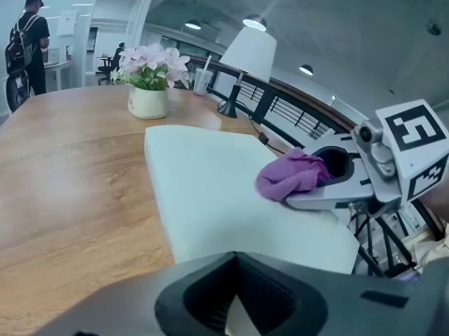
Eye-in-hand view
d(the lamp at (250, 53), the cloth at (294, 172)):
20.5 in
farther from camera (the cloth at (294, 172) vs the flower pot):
the flower pot
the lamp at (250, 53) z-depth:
16.1 in
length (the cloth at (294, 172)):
3.4 in
